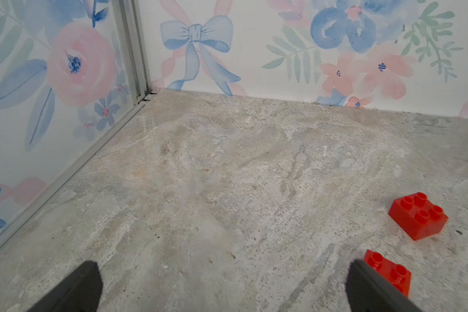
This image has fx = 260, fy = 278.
What forward advance puts the fingertips level with the small square red plastic brick seen at (419, 217)?
A) 0.015m
B) 0.057m
C) 0.109m
D) 0.029m

C

To grab the small square red plastic brick seen at (419, 217), do I steer left or right?
A) right
B) left

A

